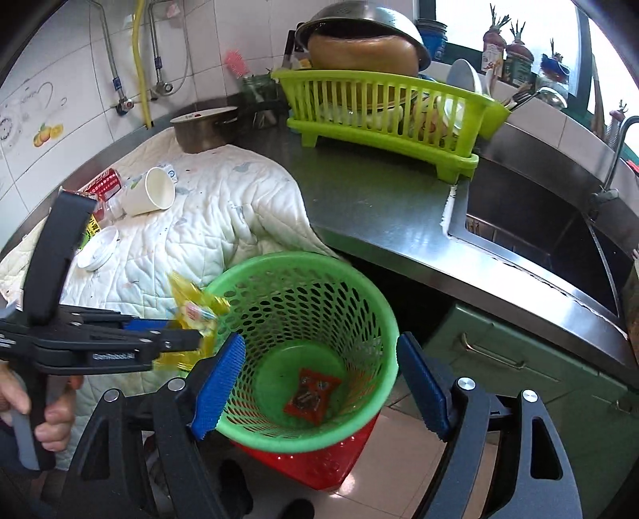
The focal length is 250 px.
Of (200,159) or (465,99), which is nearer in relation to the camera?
(465,99)

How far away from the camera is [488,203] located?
55.4cm

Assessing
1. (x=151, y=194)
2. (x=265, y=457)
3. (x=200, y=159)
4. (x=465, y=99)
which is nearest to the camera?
(x=465, y=99)

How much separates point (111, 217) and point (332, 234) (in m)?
0.43

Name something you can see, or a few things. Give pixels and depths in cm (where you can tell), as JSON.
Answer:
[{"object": "steel counter", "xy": [368, 200], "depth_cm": 34.5}, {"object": "metal pot", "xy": [204, 128], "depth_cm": 47.0}, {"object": "red can", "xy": [102, 184]}, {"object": "sink", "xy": [539, 224]}, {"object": "green perforated trash basket", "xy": [304, 431]}, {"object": "white lid", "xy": [98, 246]}]

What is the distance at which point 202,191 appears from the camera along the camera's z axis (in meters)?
0.37

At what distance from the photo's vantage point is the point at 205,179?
40.6 cm

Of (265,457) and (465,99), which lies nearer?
(465,99)

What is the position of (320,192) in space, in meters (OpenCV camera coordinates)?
(0.003, -0.120, 0.361)

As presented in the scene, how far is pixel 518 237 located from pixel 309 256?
645 mm

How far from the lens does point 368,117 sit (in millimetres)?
376

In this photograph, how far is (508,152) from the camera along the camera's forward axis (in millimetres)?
440

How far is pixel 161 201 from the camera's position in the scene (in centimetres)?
33.9

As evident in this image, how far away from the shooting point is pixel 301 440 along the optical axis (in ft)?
0.65

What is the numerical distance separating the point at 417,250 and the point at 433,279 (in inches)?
1.57

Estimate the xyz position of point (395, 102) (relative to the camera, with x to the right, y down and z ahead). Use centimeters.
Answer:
(12.8, -28.0, 32.1)

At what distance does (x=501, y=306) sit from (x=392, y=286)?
15.8 centimetres

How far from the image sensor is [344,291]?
0.36 meters
